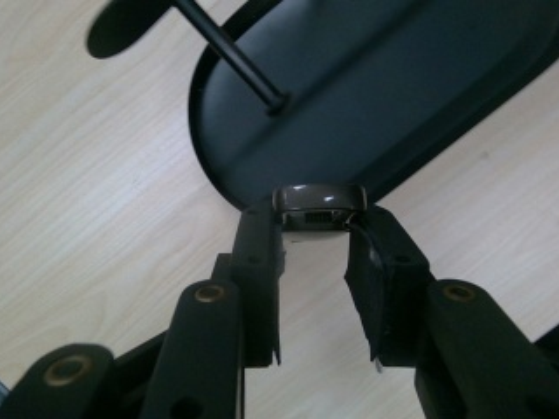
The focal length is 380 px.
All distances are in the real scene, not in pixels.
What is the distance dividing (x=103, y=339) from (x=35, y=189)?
126 mm

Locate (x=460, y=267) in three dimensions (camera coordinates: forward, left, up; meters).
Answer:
(0.296, -0.141, -0.046)

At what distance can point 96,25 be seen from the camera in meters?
0.261

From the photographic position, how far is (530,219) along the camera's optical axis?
29.1 cm

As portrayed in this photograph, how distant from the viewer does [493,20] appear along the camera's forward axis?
26.6cm

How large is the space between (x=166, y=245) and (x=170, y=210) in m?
0.027

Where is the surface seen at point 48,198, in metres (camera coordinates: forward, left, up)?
(0.278, 0.171, 0.008)

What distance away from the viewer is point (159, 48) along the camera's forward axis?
0.868ft

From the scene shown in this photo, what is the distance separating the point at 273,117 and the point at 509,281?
22.5 centimetres

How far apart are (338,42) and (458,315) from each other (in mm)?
241

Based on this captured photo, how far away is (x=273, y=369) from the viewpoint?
1.000ft

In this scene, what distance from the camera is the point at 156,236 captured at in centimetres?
28.4

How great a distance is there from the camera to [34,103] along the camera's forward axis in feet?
0.878

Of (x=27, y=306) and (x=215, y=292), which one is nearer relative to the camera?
(x=215, y=292)

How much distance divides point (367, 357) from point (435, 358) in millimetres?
255

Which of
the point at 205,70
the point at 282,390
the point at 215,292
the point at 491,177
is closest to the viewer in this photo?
the point at 215,292

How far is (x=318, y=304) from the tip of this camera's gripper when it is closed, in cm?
19.6

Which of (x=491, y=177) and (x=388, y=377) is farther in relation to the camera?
(x=388, y=377)

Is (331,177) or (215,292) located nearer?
(215,292)

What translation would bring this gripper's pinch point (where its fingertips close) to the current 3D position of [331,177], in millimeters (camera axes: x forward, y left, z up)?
(168, -29, 31)

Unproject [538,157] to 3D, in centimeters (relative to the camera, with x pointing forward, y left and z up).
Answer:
(28.4, -19.5, 3.9)

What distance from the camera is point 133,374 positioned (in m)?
0.065

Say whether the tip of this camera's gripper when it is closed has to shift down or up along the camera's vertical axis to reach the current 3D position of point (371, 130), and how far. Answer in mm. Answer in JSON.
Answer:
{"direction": "up", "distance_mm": 65}

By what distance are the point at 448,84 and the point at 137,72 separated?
0.729ft

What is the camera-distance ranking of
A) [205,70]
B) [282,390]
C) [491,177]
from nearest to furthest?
[205,70] → [491,177] → [282,390]

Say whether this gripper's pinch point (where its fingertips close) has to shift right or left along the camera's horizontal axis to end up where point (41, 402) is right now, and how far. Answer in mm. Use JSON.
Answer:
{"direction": "left", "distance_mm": 41}

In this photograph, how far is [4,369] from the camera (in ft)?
0.975
